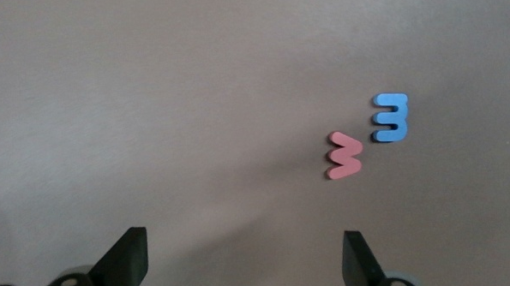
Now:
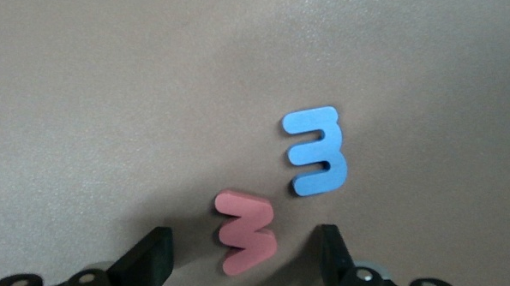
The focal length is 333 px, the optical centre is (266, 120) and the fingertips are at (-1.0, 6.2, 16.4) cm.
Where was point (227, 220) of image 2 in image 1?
[335, 148]
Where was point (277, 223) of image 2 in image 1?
[361, 155]
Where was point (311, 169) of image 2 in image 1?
[386, 127]
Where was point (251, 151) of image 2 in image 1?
[353, 112]
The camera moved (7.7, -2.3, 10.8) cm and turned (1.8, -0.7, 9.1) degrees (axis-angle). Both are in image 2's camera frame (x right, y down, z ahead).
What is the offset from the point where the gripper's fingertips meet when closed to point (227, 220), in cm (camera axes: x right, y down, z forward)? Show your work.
In image 1: (335, 148)
Lens distortion: small
Corrected for the turn = (335, 148) rotated by (-1.8, 0.7, -9.1) degrees = (344, 147)
Disparity in x = 344 - 227 = 117 px
Pixels from centre = 344 - 266 = 78 px
Depth = (focal length * move right - pixels from centre * move ahead) / disparity = (333 * 7.7 - 78 * 10.8) / 117 = (2564.1 - 842.4) / 117 = 1721.7 / 117 = 14.7 cm
Right of the camera = (x - centre x) * depth / focal length = (227 - 266) * 14.7 / 333 = -1.7 cm
Down from the camera = (y - centre y) * depth / focal length = (220 - 120) * 14.7 / 333 = 4.4 cm
From the fingertips = (right, down, depth) - fingertips = (-1.7, 4.4, 14.7) - (-1.0, 6.2, 16.4) = (-0.7, -1.8, -1.7) cm
Between the fingers? no
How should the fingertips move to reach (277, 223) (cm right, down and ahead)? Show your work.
In image 1: (361, 155)
Lens distortion: small
Corrected for the turn = (361, 155) rotated by (-1.8, 0.7, -9.1) degrees = (371, 150)
Disparity in x = 371 - 277 = 94 px
Pixels from centre = 371 - 266 = 105 px
Depth = (focal length * move right - pixels from centre * move ahead) / disparity = (333 * 7.7 - 105 * 10.8) / 94 = (2564.1 - 1134) / 94 = 1430.1 / 94 = 15.2 cm
Right of the camera = (x - centre x) * depth / focal length = (277 - 266) * 15.2 / 333 = 0.5 cm
Down from the camera = (y - centre y) * depth / focal length = (223 - 120) * 15.2 / 333 = 4.7 cm
From the fingertips = (right, down, depth) - fingertips = (0.5, 4.7, 15.2) - (-1.0, 6.2, 16.4) = (1.5, -1.5, -1.2) cm
Between the fingers? maybe
